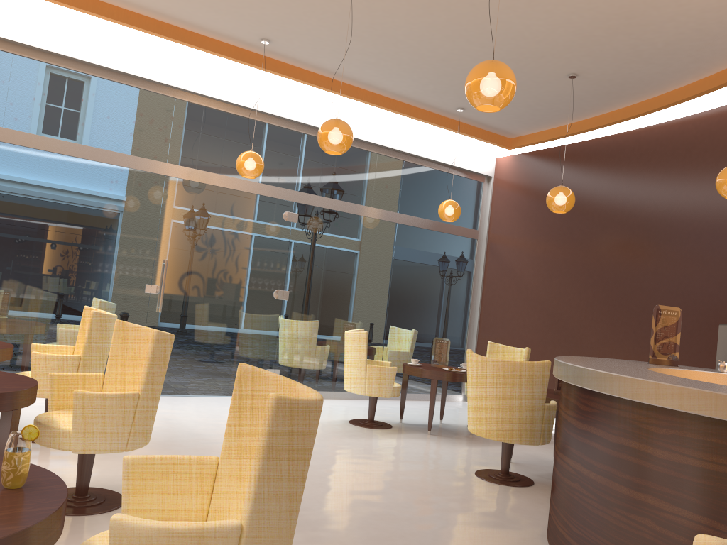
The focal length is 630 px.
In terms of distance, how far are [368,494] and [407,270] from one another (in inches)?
197

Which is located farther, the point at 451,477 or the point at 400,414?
the point at 400,414

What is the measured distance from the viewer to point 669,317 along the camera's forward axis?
4419 mm

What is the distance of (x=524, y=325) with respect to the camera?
8.91m

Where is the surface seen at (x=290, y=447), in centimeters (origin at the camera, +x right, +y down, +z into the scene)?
(-20, 48, 172)

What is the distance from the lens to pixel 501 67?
3561 millimetres

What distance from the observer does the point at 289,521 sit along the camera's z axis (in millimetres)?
1802

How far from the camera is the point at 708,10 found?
5162 millimetres

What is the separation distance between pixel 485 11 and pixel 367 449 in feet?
13.3

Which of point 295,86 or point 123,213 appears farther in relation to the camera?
point 295,86

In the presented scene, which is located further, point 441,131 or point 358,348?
point 441,131

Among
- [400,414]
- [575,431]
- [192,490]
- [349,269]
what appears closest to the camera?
[192,490]

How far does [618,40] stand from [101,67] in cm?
526

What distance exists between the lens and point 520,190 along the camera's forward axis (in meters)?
9.30

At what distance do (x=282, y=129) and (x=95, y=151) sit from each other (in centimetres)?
226

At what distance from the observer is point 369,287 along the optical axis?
869cm

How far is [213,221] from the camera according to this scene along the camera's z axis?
7.47 metres

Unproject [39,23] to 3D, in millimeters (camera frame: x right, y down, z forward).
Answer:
(-3276, -2515, 6363)

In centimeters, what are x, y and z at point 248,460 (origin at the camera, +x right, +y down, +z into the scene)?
(-41, 66, 221)

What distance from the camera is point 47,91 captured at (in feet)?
21.3

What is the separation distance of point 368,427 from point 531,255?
149 inches

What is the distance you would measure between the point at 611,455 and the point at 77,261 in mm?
5718

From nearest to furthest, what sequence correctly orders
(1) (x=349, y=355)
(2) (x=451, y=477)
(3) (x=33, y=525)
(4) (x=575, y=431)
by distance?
(3) (x=33, y=525) → (4) (x=575, y=431) → (2) (x=451, y=477) → (1) (x=349, y=355)
